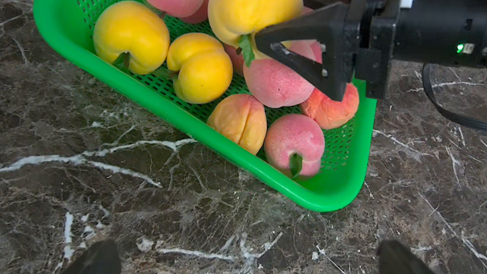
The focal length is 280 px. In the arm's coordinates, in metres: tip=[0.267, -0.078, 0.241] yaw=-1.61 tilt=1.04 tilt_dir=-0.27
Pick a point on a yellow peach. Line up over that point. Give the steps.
Yellow peach: pixel (252, 1)
Where the gripper would land: (165, 265)
Error right in the image ≈ 0.022 m
Error up in the image ≈ 0.165 m
Image right, in the arm's axes = (cos(yaw), sin(yaw)) = (cos(-1.61), sin(-1.61)) = (-0.039, -0.999)
Image up, in the arm's axes = (-sin(yaw), cos(yaw)) = (0.999, -0.039)
Move = error right · image right + error up · image up = 0.022 · (-0.039, -0.999) + 0.165 · (0.999, -0.039) = (0.164, -0.028) m
Target = tip + move = (0.267, -0.078) + (0.164, -0.028) = (0.431, -0.106) m
Length of the move = √(0.164² + (-0.028)²) = 0.166 m
Lined up already (within 0.02 m)? 0.166 ≥ 0.02, so no
